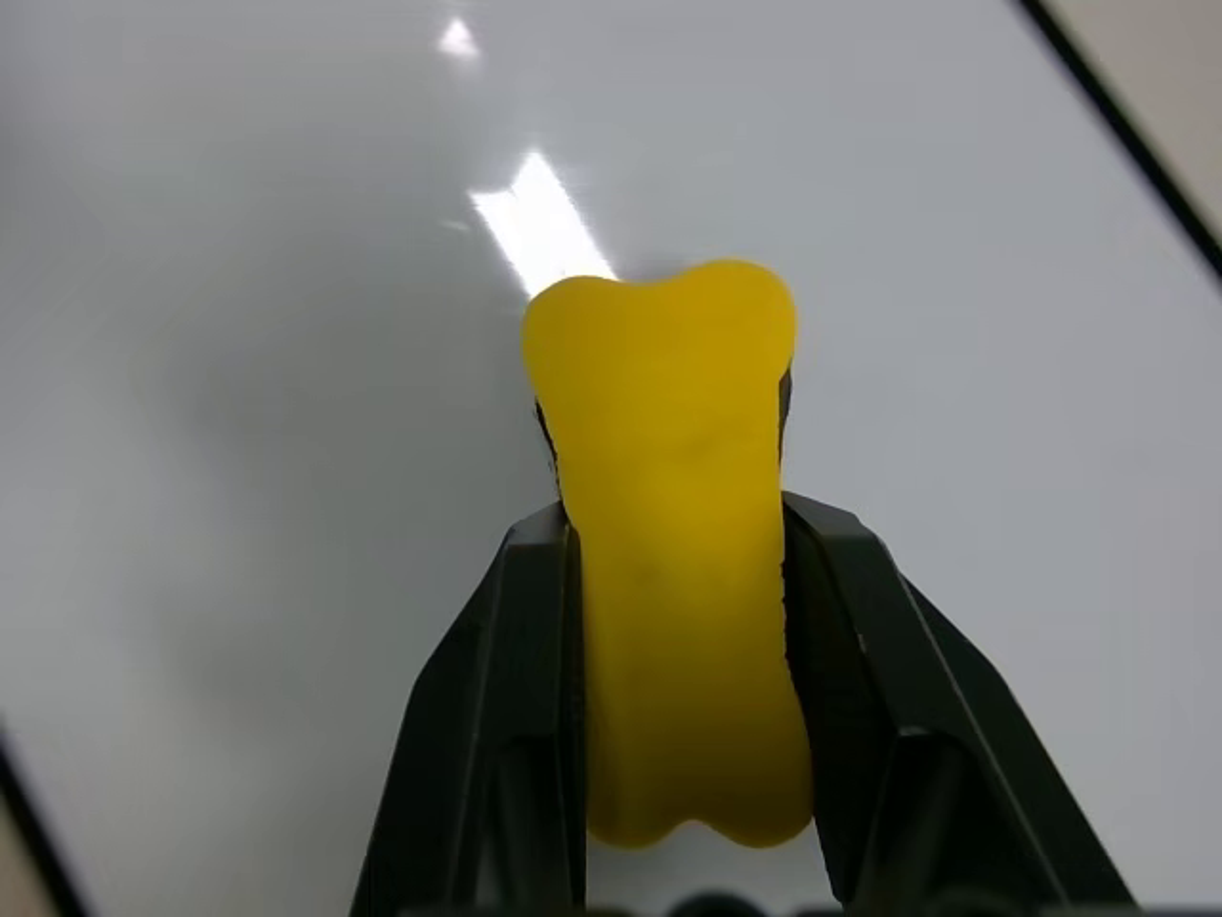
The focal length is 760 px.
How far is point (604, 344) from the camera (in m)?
0.09
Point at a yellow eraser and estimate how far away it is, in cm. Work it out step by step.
Position in the image: (655, 377)
Endpoints: (656, 283), (677, 824)
Span in the image = √((677 − 656)² + (824 − 283)²) = 541 px
Real span ≈ 6.3 cm
Depth = focal length × real span / span in the image = 760 × 6.3 / 541 = 8.9 cm
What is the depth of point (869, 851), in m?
0.07
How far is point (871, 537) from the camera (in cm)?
8.1
